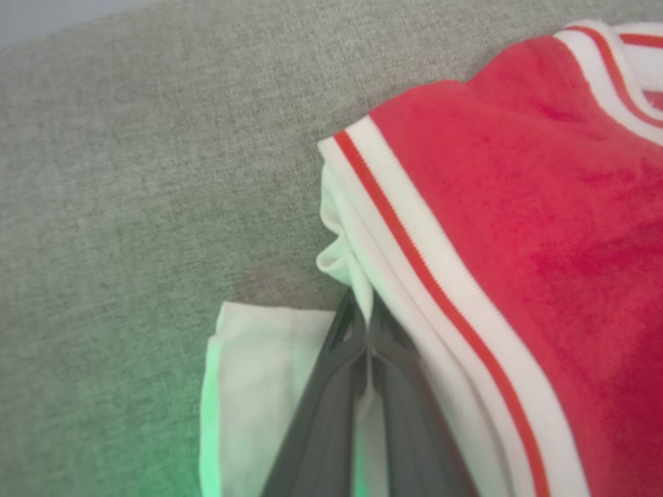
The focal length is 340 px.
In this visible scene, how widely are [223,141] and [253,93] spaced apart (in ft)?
0.066

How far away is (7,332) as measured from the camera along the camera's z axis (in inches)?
4.43

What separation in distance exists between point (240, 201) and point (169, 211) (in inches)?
0.89

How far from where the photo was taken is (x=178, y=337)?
0.112 metres

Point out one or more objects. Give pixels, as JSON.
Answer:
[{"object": "white sleeve", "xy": [257, 386]}]

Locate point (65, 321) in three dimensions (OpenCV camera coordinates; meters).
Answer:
(-0.082, 0.022, 0.113)

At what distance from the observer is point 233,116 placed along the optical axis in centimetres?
11.9

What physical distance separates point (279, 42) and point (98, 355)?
4.69 inches

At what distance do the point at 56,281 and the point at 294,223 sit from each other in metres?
0.076

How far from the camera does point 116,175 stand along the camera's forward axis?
0.118 m

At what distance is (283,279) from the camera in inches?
4.42

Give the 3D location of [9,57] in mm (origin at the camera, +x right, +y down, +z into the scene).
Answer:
(-113, -67, 123)

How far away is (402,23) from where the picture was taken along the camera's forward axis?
121 millimetres

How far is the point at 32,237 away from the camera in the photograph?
0.381ft

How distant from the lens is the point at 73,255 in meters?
0.115
